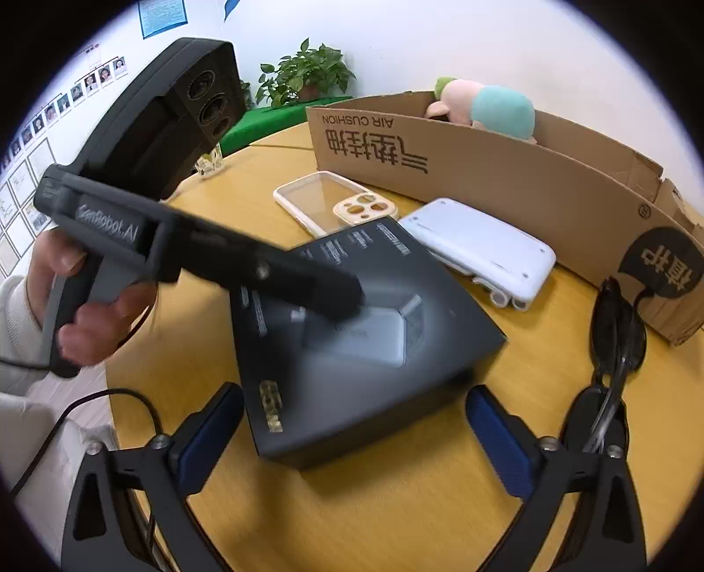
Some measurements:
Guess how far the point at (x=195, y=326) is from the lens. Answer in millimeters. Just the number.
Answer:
181
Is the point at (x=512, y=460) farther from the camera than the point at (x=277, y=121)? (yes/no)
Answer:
No
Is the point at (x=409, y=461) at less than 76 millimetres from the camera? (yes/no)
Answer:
No
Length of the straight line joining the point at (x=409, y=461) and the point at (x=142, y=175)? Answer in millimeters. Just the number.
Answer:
172
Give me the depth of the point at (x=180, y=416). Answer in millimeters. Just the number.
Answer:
133
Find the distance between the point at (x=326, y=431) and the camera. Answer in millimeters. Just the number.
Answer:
81
